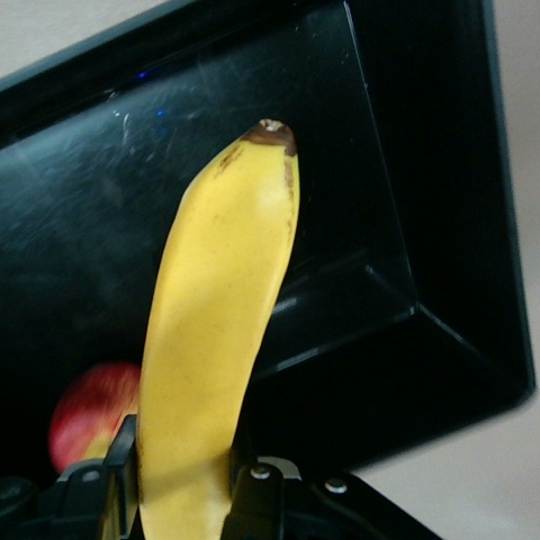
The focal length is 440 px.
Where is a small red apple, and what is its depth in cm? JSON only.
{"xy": [86, 414], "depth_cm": 25.8}
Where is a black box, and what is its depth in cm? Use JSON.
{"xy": [447, 214], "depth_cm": 22.7}
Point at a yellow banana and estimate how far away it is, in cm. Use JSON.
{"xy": [217, 315], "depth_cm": 12.1}
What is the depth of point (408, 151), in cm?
23.6
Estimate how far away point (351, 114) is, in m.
0.256
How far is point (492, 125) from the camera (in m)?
0.168
